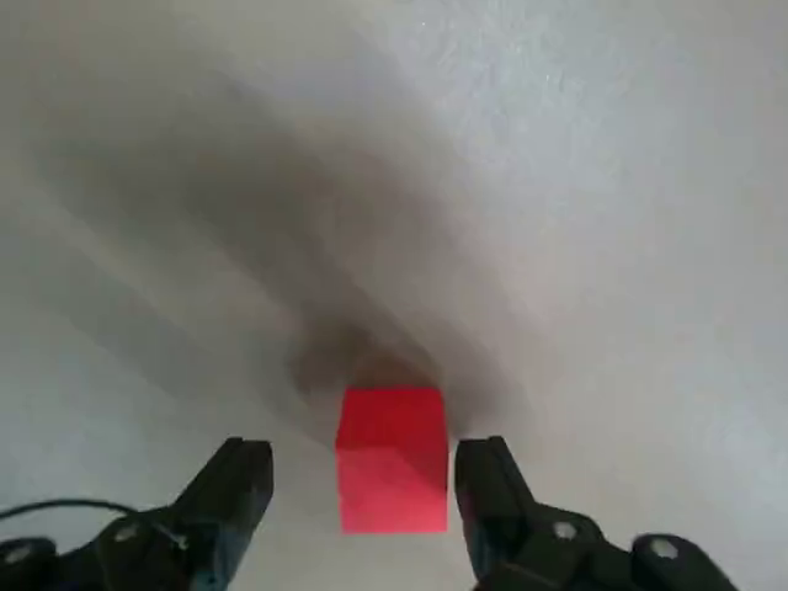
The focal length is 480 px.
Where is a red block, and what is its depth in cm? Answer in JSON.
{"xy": [392, 442], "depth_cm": 14.4}
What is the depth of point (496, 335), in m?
0.167
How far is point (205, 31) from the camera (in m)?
0.132
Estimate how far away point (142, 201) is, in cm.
14.8
